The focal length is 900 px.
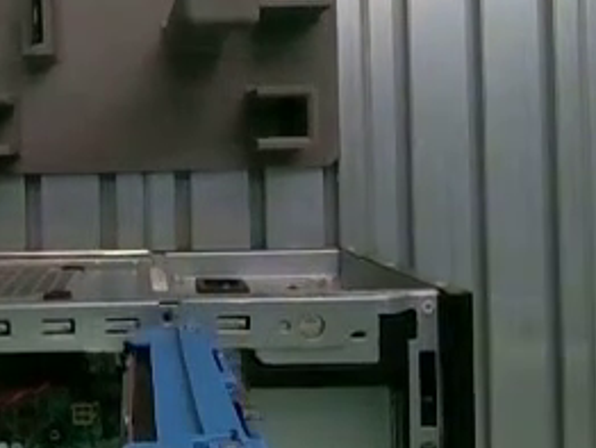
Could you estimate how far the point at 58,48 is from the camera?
0.45 m

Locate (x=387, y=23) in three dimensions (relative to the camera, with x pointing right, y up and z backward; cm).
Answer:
(4.7, 10.8, -49.2)

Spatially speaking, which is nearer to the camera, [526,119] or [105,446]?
[105,446]

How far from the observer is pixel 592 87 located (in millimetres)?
516

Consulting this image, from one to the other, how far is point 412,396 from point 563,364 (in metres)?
0.22

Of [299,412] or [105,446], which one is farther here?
[105,446]

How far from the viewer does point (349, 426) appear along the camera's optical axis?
1.105 feet

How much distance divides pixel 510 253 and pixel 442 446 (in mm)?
202

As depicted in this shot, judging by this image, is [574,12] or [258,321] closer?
[258,321]

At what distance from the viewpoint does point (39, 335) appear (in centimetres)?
30.0

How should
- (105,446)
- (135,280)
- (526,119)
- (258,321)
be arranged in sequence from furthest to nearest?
(526,119), (105,446), (135,280), (258,321)

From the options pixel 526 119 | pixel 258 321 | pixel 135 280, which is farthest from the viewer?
pixel 526 119

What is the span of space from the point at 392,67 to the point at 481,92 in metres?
0.05

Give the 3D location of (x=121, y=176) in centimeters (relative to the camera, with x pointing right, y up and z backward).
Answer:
(-9.3, 2.5, -46.8)

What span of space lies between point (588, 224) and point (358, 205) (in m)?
0.13

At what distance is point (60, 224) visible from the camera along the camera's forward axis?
1.528 feet

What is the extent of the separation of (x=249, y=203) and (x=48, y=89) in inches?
4.79

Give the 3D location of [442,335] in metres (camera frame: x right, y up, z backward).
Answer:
(0.049, -0.038, -0.329)

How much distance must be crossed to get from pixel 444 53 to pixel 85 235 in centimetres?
21.6

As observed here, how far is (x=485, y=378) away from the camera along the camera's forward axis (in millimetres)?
515

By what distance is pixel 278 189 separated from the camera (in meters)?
0.48

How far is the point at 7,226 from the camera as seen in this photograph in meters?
0.46

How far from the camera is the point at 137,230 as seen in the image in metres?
0.47
